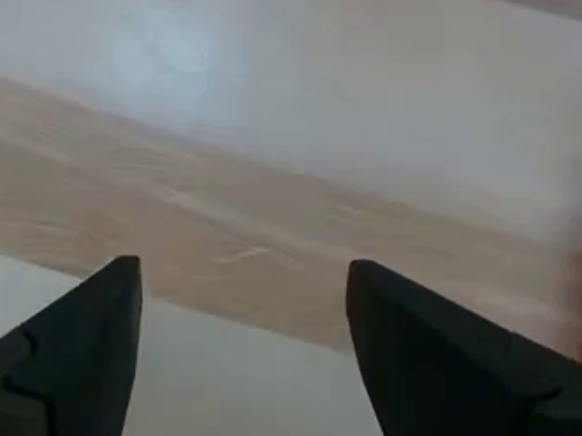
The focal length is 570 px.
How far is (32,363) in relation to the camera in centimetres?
6.1

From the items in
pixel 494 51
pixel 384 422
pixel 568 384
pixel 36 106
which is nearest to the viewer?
pixel 568 384

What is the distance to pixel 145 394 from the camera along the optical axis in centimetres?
12.2

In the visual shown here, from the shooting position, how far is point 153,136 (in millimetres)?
127

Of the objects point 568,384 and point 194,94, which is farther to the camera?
point 194,94

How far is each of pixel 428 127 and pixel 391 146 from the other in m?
0.010

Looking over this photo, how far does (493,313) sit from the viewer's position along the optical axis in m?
0.137

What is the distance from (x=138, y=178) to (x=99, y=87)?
24mm

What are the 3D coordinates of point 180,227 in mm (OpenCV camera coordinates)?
(-25, 2, 126)

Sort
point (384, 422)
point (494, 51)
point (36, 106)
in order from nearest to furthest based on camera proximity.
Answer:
point (384, 422), point (36, 106), point (494, 51)

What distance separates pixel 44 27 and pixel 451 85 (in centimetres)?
9.7

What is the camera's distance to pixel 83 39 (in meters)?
0.126

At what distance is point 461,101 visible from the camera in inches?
5.53

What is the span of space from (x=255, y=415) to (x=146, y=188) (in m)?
0.055

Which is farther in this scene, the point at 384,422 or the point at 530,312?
the point at 530,312

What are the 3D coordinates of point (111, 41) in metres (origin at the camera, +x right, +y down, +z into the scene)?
(-0.042, -0.042, 0.127)

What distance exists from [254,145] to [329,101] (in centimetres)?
2.1

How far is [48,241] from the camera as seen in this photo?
12.1 cm

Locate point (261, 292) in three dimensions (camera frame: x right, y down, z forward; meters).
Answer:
(-0.007, 0.016, 0.128)

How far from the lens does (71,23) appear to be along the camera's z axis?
0.413 ft

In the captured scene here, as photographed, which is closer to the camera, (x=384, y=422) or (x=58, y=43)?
(x=384, y=422)

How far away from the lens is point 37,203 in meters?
0.121

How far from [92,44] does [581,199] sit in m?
0.119
